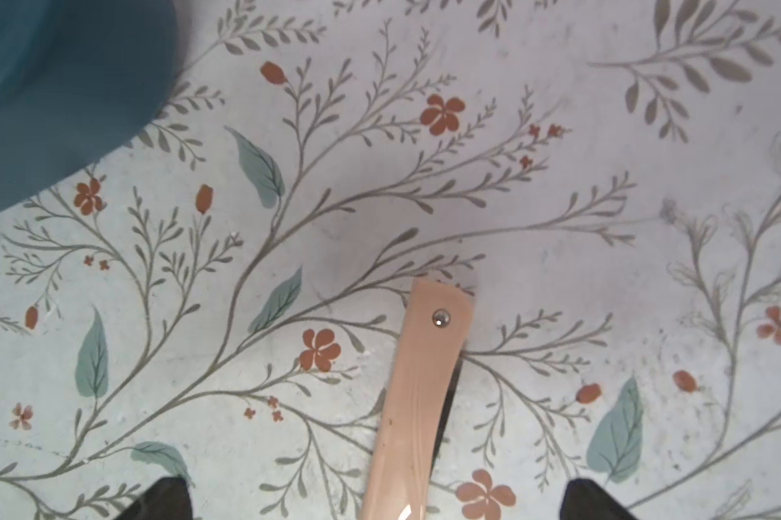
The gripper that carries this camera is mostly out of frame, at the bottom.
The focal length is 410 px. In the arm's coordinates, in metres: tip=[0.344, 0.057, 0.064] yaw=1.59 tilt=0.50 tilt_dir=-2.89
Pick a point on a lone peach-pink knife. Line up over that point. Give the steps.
Lone peach-pink knife: pixel (420, 418)
Spot straight below the gripper: (394, 435)
Offset right in the image ≈ 0.009 m
Offset up in the image ≈ 0.006 m
Image right, in the arm's axes = (cos(yaw), sin(yaw)) = (cos(1.59), sin(1.59)) = (-0.019, 1.000)
Image up, in the arm's axes = (-sin(yaw), cos(yaw)) = (-1.000, -0.019)
Move = offset right × image right + offset up × image up = 0.009 × (-0.019, 1.000) + 0.006 × (-1.000, -0.019) = (-0.006, 0.009) m
Goal = tip + move = (0.344, 0.057) + (-0.006, 0.009) = (0.338, 0.066) m
Distance to move = √((-0.006)² + 0.009²) = 0.011 m
Lined up before the move (within 0.02 m)? 0.011 < 0.02, so yes
